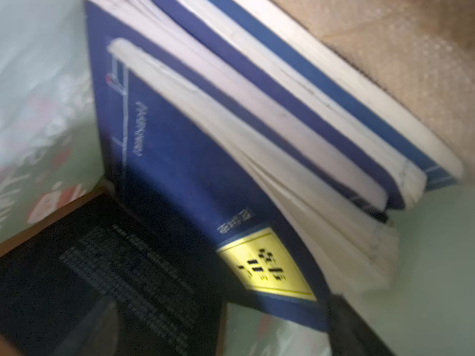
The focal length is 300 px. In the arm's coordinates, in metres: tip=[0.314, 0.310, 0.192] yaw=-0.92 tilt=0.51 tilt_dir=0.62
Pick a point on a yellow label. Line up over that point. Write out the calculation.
Yellow label: pixel (257, 255)
Spot straight below the gripper: (223, 248)
Gap right in the image ≈ 0.016 m
Gap up in the image ≈ 0.001 m
Image right, in the arm's axes = (cos(yaw), sin(yaw)) = (cos(-0.92), sin(-0.92)) = (0.606, -0.796)
Image up, in the arm's axes = (-sin(yaw), cos(yaw)) = (0.796, 0.606)
Move = gap right × image right + gap up × image up = 0.016 × (0.606, -0.796) + 0.001 × (0.796, 0.606) = (0.010, -0.012) m
Goal = tip + move = (0.314, 0.310) + (0.010, -0.012) = (0.324, 0.298) m
Distance to move = √(0.010² + (-0.012)²) = 0.016 m
Lined up before moving (within 0.02 m)? 0.016 < 0.02, so yes
